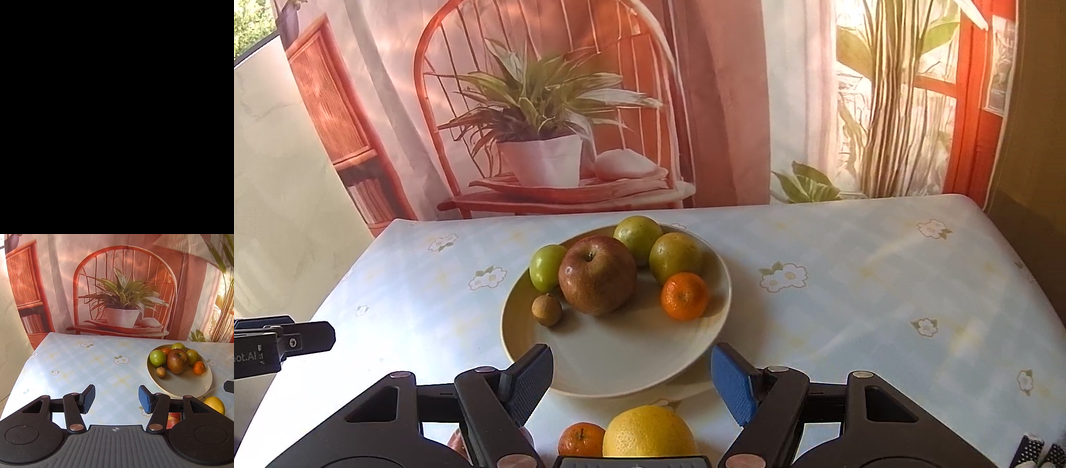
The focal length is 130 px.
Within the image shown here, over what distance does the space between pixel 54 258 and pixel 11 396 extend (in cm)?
48.8

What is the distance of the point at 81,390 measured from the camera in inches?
12.07

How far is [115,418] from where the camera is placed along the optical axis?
25.5 cm

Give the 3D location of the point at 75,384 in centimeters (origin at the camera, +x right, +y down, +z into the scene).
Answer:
(-10.3, 8.3, 32.1)

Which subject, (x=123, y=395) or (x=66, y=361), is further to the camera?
(x=66, y=361)

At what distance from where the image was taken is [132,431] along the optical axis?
55 mm

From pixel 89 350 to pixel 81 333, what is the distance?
9.03 inches

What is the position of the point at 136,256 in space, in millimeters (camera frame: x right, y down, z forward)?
(67, -322, 372)

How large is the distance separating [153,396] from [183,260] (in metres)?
0.493

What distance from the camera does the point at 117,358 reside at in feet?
1.289

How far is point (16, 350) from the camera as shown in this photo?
759mm

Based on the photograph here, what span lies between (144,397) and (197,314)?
0.553 meters

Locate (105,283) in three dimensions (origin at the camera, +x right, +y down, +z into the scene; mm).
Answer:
(-41, -249, 451)

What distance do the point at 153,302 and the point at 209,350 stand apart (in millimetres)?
283

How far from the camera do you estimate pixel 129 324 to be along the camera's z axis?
554 millimetres

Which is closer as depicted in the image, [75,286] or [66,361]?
[66,361]

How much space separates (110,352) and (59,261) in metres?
0.392

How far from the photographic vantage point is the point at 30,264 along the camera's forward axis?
37.6 cm

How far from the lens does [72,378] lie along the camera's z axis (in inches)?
13.15

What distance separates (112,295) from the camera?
0.481 meters

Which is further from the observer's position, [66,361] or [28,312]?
[28,312]

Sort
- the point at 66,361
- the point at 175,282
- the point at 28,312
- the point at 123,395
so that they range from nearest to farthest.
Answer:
the point at 123,395 < the point at 66,361 < the point at 175,282 < the point at 28,312

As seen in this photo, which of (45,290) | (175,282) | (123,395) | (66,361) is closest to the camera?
(123,395)
